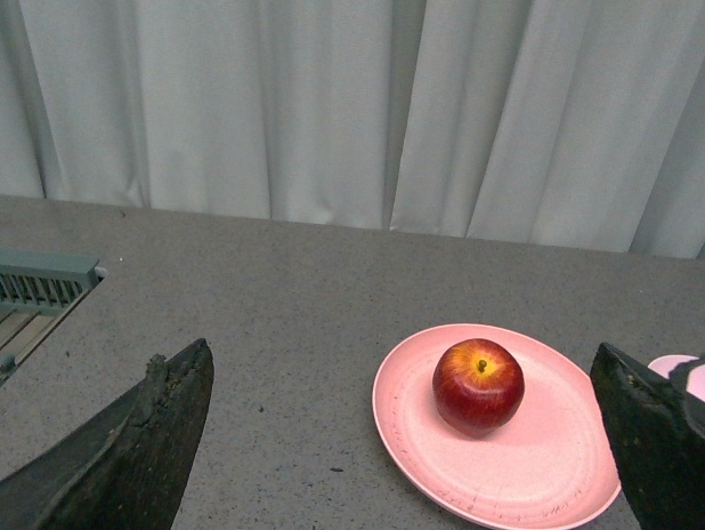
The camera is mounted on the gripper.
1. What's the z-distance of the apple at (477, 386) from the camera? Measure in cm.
38.2
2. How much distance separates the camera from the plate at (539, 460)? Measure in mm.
396
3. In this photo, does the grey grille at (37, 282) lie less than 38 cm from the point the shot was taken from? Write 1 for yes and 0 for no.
0
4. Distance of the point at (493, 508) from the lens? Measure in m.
0.357
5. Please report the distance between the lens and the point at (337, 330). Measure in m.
0.542
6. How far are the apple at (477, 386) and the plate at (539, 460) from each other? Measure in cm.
9.4
